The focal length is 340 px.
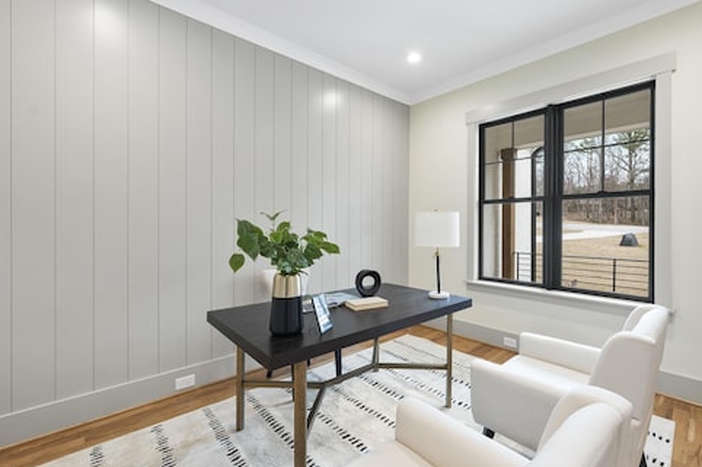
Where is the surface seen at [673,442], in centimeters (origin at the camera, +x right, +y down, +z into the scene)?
(182, 117, 175)

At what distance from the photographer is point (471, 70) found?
343 cm

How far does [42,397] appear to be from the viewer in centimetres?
215

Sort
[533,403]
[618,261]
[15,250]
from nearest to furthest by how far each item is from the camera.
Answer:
[533,403]
[15,250]
[618,261]

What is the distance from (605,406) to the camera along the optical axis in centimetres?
64

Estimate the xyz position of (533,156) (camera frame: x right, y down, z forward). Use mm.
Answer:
(1972, -827, 3433)

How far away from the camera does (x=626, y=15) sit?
236cm

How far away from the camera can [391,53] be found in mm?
3170

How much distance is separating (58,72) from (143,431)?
2.16 m

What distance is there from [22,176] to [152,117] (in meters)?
0.78

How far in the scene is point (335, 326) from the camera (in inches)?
67.7

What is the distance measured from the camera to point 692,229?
2.11 m

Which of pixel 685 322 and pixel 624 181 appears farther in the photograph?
pixel 624 181

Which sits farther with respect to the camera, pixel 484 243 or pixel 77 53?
pixel 484 243

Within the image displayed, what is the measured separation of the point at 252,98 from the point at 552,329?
3.26 metres

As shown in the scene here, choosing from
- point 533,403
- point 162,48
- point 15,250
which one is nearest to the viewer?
point 533,403

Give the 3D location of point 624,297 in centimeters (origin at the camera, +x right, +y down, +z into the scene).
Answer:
(220, 51, 252)

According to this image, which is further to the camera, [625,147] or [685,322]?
[625,147]

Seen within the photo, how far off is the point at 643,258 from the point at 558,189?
963mm

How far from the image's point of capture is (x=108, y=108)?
7.61 feet

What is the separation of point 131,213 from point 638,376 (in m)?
2.83

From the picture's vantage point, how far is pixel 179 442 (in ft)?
6.50

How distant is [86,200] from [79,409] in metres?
1.27
